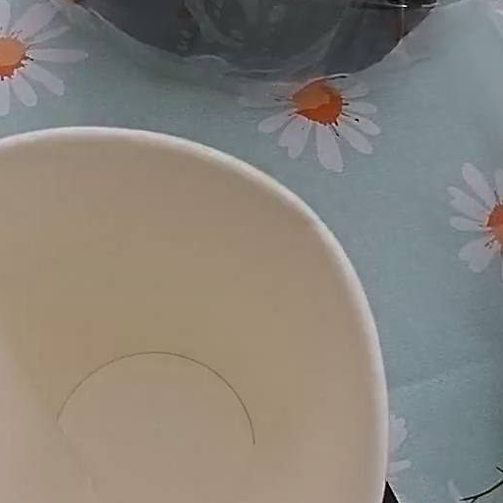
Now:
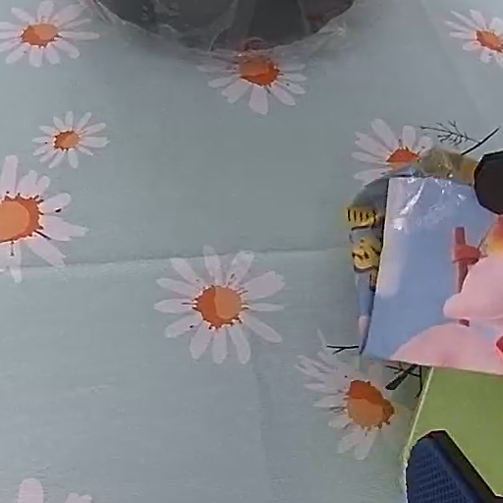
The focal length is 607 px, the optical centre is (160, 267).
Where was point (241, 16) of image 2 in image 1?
[332, 49]
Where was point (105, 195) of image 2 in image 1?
hidden
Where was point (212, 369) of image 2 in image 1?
out of view
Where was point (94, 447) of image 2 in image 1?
out of view
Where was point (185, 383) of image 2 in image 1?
out of view
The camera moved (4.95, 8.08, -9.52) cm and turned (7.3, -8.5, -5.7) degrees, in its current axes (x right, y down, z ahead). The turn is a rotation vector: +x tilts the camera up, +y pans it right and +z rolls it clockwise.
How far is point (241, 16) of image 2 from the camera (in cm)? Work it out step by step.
Same point in image 1: (332, 49)
Lens distortion: too large to triangulate
Estimated depth ≈ 27.9 cm
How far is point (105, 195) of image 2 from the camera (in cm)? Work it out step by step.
Same point in image 1: hidden, so can't triangulate
Estimated depth ≈ 28.4 cm
